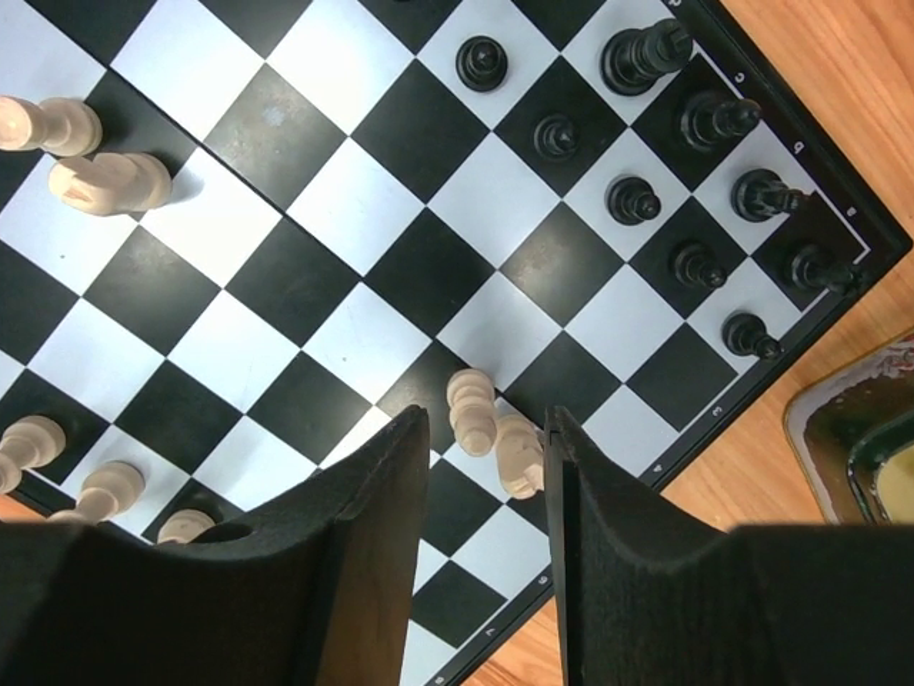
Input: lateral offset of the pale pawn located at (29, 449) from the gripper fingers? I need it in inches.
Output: left: 5.8 inches
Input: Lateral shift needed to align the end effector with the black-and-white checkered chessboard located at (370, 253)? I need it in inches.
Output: left: 1.6 inches
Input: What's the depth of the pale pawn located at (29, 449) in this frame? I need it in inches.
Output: 7.6 inches
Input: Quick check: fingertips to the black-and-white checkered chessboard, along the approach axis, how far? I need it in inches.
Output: 2.8 inches
